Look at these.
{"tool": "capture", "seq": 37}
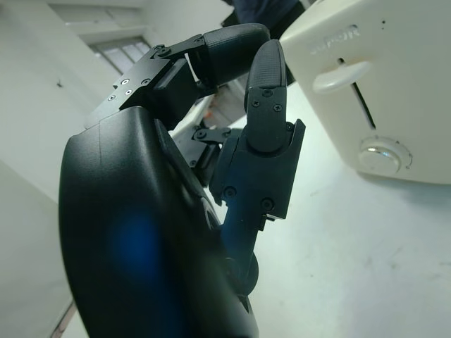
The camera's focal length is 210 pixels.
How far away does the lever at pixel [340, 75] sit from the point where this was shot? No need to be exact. 144 millimetres.
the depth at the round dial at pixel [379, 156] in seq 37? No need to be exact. 174 millimetres.
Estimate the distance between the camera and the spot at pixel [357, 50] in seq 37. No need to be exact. 137 millimetres.
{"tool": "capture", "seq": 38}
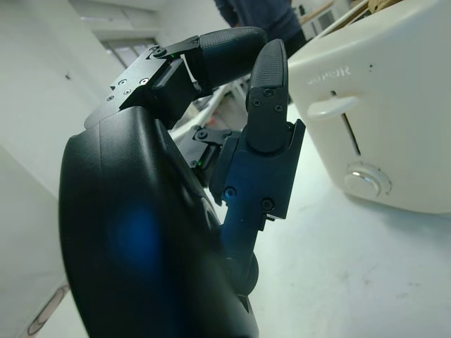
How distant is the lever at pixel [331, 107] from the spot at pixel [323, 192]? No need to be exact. 155 millimetres.
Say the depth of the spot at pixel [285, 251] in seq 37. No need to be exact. 237 millimetres.
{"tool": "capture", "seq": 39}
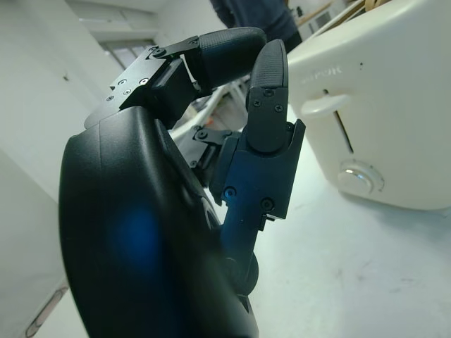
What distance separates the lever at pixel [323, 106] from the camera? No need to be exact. 164 millimetres.
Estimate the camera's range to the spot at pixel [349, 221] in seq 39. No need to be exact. 226 millimetres.
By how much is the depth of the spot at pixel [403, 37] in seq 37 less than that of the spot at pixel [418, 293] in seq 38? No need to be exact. 33 millimetres.
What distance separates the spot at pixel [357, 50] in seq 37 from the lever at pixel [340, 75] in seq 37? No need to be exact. 17 millimetres.
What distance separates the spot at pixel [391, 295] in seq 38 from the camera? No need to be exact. 160 millimetres.
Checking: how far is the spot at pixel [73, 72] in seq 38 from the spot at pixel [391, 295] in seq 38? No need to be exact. 2708 millimetres.
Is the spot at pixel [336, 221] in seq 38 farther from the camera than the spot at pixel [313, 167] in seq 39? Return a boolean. False
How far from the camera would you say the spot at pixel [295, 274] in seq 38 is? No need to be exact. 219 millimetres.
